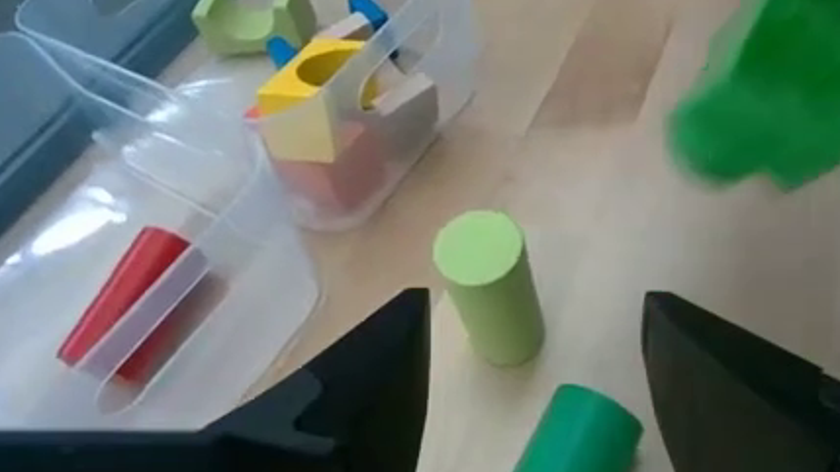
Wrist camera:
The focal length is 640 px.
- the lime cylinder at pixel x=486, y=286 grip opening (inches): 1.0
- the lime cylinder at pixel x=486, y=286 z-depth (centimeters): 19.4
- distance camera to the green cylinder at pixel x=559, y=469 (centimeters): 18.6
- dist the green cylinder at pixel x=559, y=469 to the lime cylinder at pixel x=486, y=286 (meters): 0.057
